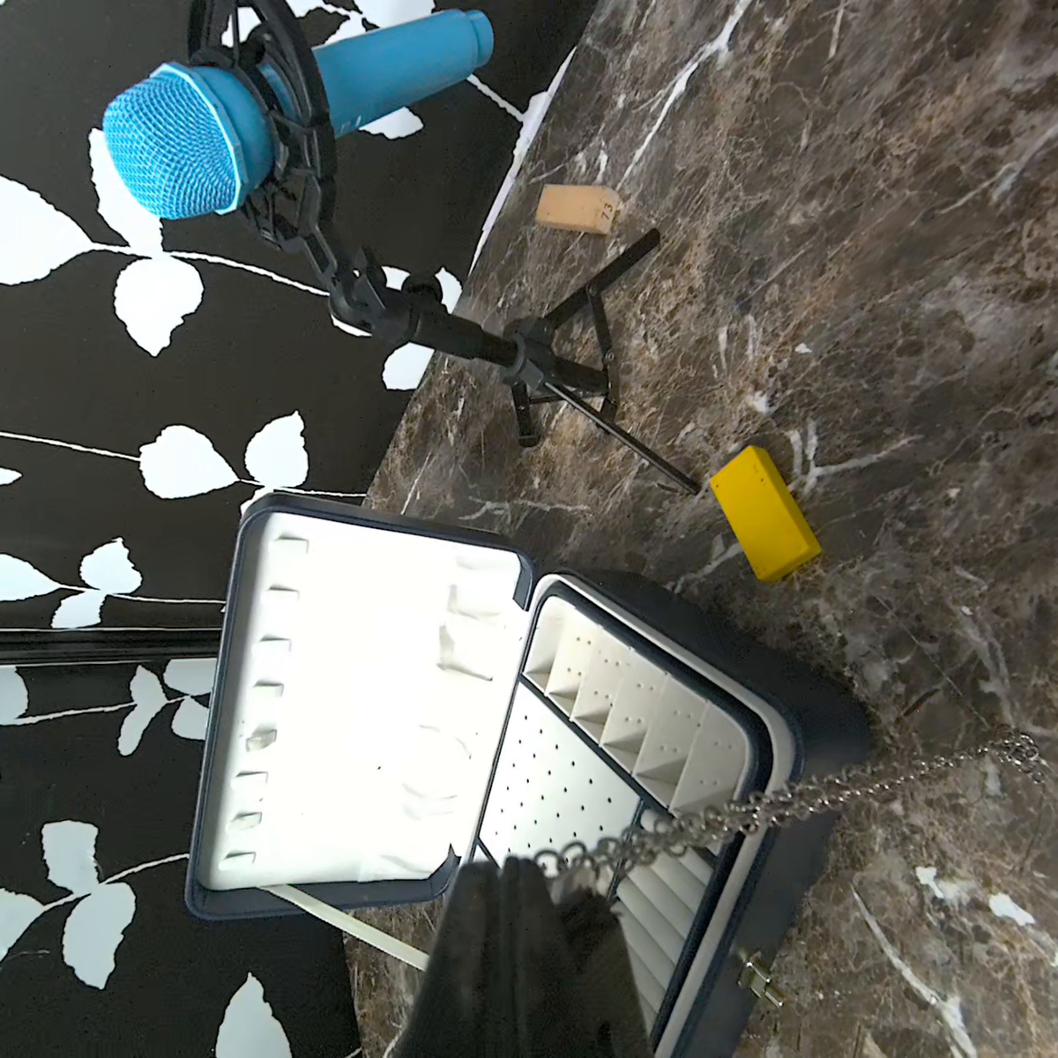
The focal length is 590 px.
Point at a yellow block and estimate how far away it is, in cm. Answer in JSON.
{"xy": [748, 487], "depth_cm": 30.1}
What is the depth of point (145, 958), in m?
0.632
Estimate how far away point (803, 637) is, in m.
0.288
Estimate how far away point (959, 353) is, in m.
0.244
